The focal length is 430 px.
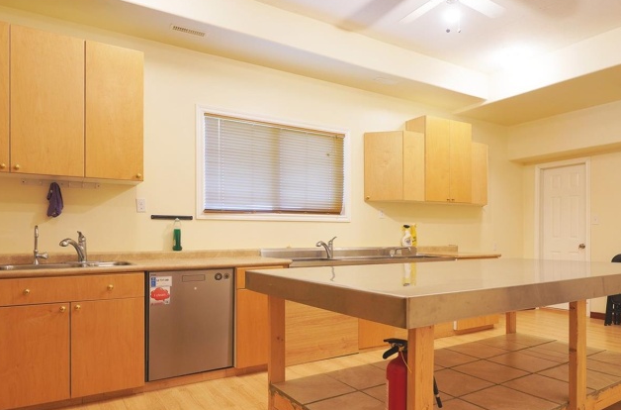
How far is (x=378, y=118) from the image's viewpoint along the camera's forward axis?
4.82m

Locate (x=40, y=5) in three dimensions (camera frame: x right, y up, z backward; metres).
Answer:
(-1.83, 1.35, -3.03)

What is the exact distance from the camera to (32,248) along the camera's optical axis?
10.1ft

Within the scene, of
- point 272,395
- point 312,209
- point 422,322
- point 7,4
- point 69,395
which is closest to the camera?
point 422,322

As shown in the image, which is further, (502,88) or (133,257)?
(502,88)

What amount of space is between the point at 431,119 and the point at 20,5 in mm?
3750

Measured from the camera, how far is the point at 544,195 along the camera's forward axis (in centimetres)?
598

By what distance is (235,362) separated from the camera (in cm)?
315

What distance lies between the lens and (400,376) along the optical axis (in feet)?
5.01

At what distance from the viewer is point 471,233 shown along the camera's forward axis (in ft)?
18.4

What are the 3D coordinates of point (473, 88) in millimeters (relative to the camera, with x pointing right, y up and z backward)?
(1870, 1329, -4871)

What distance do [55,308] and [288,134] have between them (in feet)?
8.15

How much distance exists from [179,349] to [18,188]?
5.16 ft

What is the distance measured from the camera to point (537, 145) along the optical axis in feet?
18.5

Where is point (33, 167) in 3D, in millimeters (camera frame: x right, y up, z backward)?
(-1742, 231, -2787)

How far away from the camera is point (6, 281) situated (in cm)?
245

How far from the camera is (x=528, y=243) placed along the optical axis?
6.06m

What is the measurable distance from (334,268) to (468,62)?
351 centimetres

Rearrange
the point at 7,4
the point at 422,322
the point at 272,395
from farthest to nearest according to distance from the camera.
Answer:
the point at 7,4, the point at 272,395, the point at 422,322

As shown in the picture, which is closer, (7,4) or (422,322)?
(422,322)

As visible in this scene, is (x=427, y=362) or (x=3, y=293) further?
(x=3, y=293)

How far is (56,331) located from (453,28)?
3868 mm

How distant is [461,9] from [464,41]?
65 centimetres
